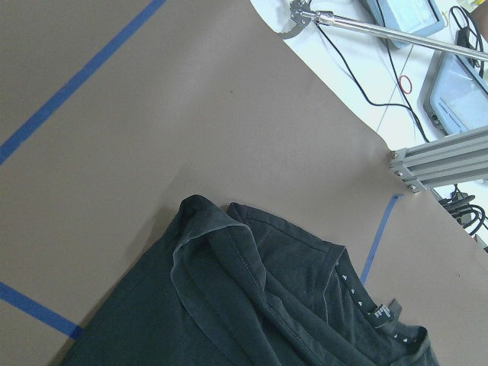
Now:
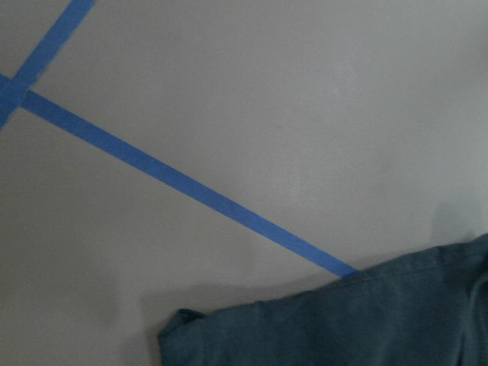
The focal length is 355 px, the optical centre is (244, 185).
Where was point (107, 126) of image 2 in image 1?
out of view
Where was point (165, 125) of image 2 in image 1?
[30, 263]
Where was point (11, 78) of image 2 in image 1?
out of view
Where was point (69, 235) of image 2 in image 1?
out of view
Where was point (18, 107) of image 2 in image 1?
out of view
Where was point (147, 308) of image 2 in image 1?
out of view
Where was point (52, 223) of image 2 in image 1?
out of view
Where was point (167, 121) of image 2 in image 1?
[32, 260]
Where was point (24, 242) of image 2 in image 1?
out of view
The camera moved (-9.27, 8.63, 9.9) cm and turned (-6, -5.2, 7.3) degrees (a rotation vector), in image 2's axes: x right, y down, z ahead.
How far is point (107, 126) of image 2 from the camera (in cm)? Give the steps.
Match in image 1: out of view, so can't triangulate
Estimated depth ≈ 19.3 cm
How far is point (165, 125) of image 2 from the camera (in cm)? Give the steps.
Match in image 1: (30, 263)
Lens distortion: small
Without the rotation = (30, 263) rotated by (6, 5.2, -7.3) degrees = (84, 245)
Shift in y = 245 - 125 = 120 px
Pixels from centre = 245 - 185 = 60 px
Depth = (focal length * move down - pixels from centre * move ahead) / shift = (355 * 8.63 - 60 * 9.9) / 120 = (3063.65 - 594) / 120 = 2469.65 / 120 = 20.6 cm
